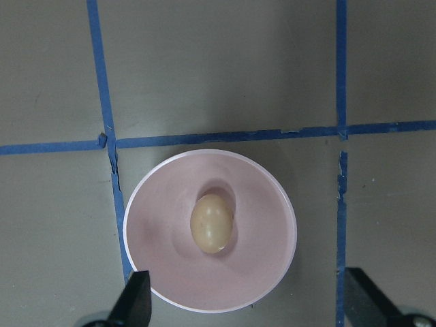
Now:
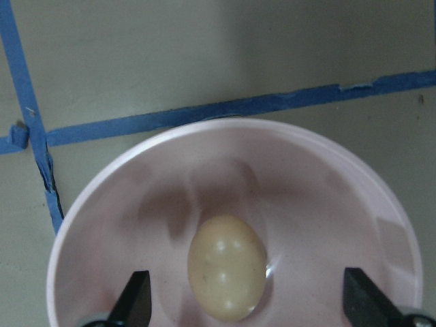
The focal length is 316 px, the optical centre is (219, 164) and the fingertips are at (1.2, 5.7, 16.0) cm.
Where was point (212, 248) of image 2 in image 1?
[204, 212]
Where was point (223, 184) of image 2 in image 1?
[212, 179]
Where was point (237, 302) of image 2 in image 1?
[215, 243]
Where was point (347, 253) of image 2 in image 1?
[273, 224]
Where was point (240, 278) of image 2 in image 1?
[218, 230]
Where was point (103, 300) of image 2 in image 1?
[146, 237]
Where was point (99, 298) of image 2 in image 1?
[145, 236]
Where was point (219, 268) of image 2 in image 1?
[207, 223]
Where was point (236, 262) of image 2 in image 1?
[216, 221]
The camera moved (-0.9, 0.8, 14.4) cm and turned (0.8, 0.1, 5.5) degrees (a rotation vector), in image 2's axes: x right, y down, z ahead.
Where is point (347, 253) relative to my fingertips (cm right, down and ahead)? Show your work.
Match in image 1: (273, 224)
Lens distortion: small
With the camera's turn undone = (273, 224) rotated by (-0.8, -0.1, -5.5) degrees = (278, 223)
Shift in x = 278 − 347 = -69 px
Pixels from centre = 278 − 219 = 59 px
Depth = (focal length × move right − pixels from centre × move ahead) ÷ shift = (316 × (-0.9) − 59 × 14.4) ÷ (-69) = (-284.4 − 849.6) ÷ (-69) = -1134 ÷ (-69) = 16.4 cm
Right of the camera = (x − centre x) × depth ÷ focal length = (347 − 219) × 16.4 ÷ 316 = 6.6 cm
Down from the camera = (y − centre y) × depth ÷ focal length = (253 − 164) × 16.4 ÷ 316 = 4.6 cm
From the fingertips = (right, down, depth) − fingertips = (6.6, 4.6, 16.4) − (1.2, 5.7, 16.0) = (5.4, -1.1, 0.4) cm
Is that point where the fingertips would close? no
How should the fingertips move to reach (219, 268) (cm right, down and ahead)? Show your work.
Match in image 1: (207, 223)
Lens distortion: small
With the camera's turn undone = (207, 223) rotated by (-0.8, -0.1, -5.5) degrees = (212, 228)
Shift in y = 228 − 268 = -40 px
Pixels from centre = 228 − 164 = 64 px
Depth = (focal length × move down − pixels from centre × move ahead) ÷ shift = (316 × 0.8 − 64 × 14.4) ÷ (-40) = (252.8 − 921.6) ÷ (-40) = -668.8 ÷ (-40) = 16.7 cm
Right of the camera = (x − centre x) × depth ÷ focal length = (219 − 219) × 16.7 ÷ 316 = 0.0 cm
Down from the camera = (y − centre y) × depth ÷ focal length = (268 − 164) × 16.7 ÷ 316 = 5.5 cm
From the fingertips = (right, down, depth) − fingertips = (0.0, 5.5, 16.7) − (1.2, 5.7, 16.0) = (-1.2, -0.2, 0.7) cm
Is that point where the fingertips would close? maybe
